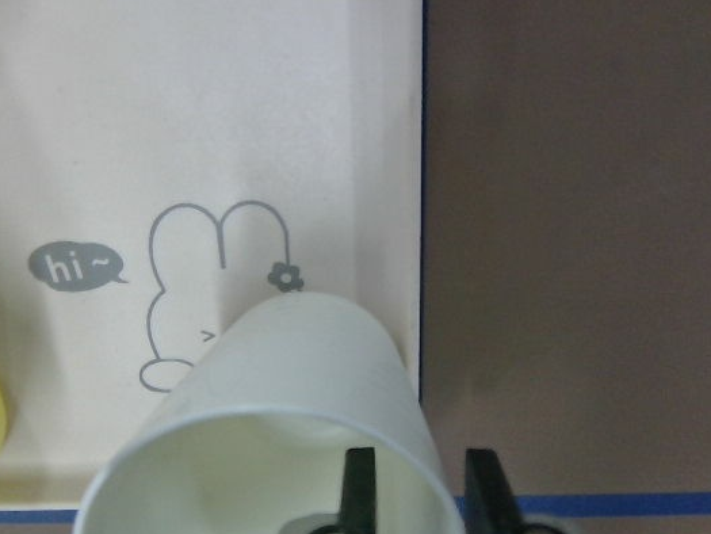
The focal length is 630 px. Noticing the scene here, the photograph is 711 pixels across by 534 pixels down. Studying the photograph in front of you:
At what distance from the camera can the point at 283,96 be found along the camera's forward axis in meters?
0.175

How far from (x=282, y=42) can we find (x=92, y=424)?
139 millimetres

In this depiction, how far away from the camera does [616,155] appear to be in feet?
0.589

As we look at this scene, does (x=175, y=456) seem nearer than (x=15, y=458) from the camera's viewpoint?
Yes

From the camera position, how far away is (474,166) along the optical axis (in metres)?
0.182

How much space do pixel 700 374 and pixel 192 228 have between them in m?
0.169

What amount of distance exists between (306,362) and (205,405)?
0.089 feet

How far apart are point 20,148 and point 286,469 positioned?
123mm

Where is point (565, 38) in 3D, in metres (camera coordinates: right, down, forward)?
(0.057, -0.062, 0.169)

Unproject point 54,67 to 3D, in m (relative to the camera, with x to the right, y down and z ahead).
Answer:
(-0.082, -0.055, 0.174)

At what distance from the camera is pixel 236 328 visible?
7.06 inches

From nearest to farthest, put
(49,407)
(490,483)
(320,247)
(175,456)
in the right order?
(490,483) → (175,456) → (320,247) → (49,407)

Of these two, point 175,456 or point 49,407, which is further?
point 49,407

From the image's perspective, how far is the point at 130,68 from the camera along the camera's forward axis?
0.174 meters

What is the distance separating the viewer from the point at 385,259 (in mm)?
189

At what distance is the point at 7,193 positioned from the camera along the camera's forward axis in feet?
0.611

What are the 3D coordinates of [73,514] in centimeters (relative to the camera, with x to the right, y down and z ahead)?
(-10.0, 8.8, 22.8)

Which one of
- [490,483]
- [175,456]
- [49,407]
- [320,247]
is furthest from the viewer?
[49,407]

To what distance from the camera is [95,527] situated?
5.14 inches

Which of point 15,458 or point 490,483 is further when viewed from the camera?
point 15,458

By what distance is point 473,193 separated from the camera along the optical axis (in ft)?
0.605

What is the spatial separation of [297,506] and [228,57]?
130 millimetres

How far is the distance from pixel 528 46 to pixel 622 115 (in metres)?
0.034
